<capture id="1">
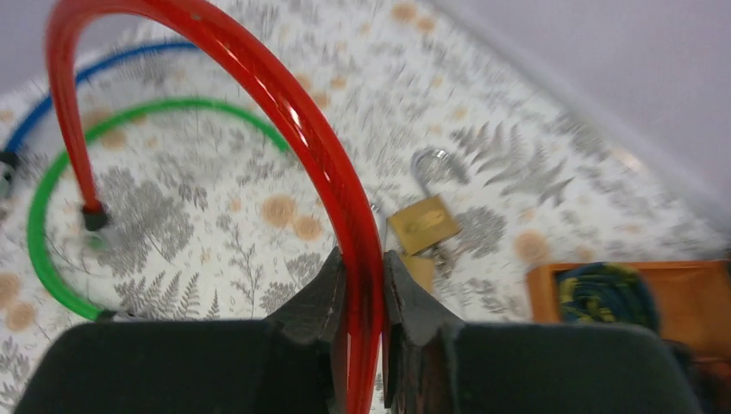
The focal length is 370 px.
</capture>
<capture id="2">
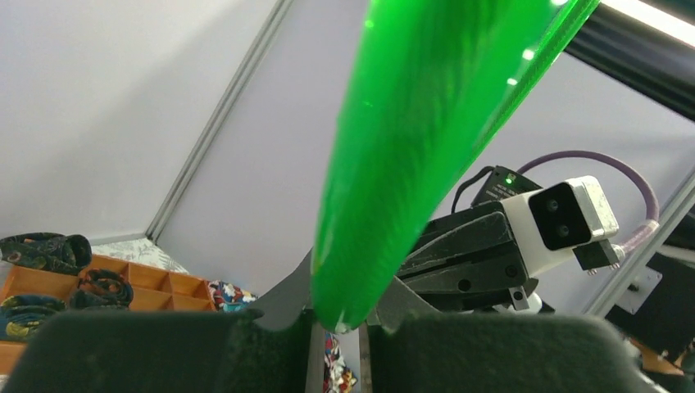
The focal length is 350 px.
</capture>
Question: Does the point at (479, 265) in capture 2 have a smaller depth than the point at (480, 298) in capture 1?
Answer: Yes

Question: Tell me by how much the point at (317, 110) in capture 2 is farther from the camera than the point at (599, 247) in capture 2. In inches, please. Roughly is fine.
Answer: 28 inches

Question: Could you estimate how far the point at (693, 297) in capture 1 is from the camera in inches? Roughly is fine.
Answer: 15 inches

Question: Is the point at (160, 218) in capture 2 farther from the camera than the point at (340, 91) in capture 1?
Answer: Yes

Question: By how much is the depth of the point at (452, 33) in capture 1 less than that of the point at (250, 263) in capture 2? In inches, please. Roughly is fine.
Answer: 17 inches

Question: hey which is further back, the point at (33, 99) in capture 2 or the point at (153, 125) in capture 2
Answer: The point at (153, 125) in capture 2

